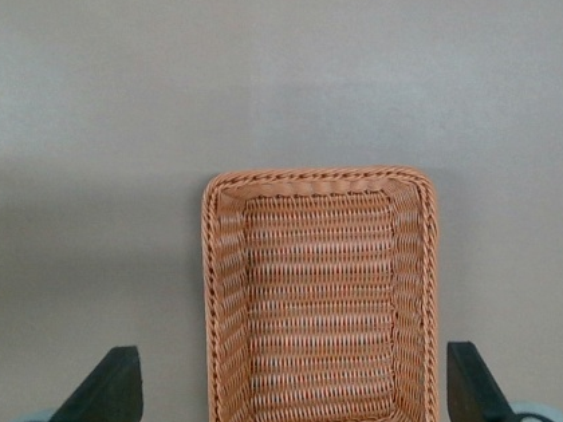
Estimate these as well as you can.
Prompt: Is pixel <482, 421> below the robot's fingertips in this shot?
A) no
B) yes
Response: B)

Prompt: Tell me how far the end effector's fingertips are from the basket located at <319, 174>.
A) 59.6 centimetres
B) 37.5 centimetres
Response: B)

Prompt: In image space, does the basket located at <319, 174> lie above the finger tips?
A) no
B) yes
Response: B)

